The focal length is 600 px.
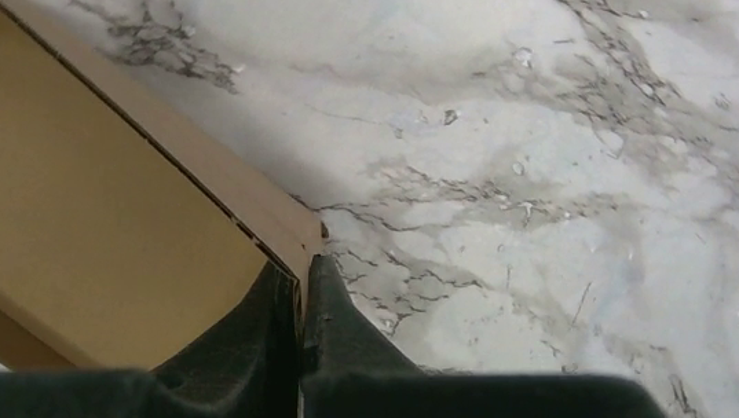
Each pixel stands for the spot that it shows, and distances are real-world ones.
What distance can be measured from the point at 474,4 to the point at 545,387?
10.88 inches

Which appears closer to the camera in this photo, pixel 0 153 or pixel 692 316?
pixel 0 153

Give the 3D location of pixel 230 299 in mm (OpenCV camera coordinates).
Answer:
(-68, 44, 288)

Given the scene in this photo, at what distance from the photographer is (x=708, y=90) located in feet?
0.962

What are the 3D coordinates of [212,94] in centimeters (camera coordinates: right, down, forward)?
(-7.7, -5.6, 28.5)

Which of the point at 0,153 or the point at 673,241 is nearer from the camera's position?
the point at 0,153

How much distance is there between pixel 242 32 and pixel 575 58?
160 millimetres

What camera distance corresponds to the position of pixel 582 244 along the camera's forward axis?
0.978 feet

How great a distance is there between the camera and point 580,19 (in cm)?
28.8

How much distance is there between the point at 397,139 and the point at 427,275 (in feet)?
0.224

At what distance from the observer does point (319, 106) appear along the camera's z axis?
0.943ft

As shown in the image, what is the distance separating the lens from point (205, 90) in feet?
0.934

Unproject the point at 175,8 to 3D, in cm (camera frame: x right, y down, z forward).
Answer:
(-9.4, -9.7, 28.0)

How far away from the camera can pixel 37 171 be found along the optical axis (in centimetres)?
27.6

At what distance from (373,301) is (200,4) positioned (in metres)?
0.168

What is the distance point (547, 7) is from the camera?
0.941 ft

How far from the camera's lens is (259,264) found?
0.285 meters

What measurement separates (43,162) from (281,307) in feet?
0.741

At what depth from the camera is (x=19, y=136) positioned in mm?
274

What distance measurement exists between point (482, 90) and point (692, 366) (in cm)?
17.1
